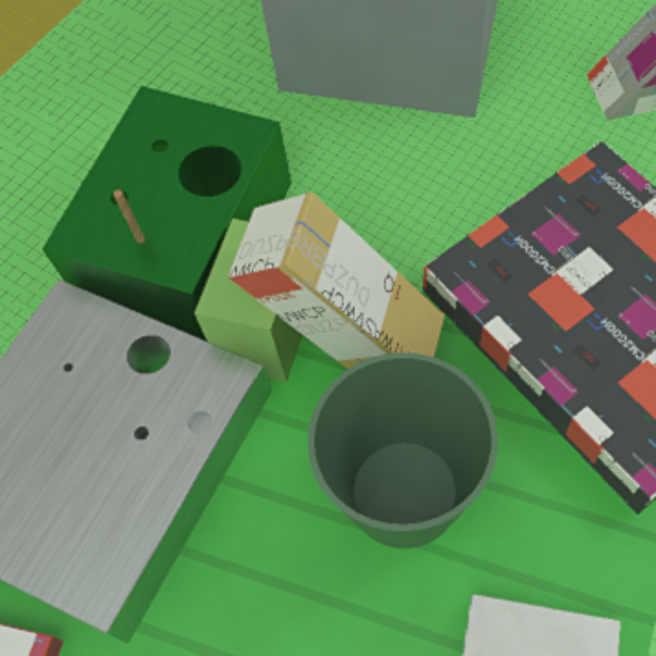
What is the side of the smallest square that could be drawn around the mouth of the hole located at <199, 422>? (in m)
0.013
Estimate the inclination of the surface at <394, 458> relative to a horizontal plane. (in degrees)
0
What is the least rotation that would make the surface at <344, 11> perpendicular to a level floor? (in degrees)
0
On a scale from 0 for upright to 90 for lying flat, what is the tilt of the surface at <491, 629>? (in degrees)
90
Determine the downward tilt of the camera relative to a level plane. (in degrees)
61
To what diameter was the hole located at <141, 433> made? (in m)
0.008
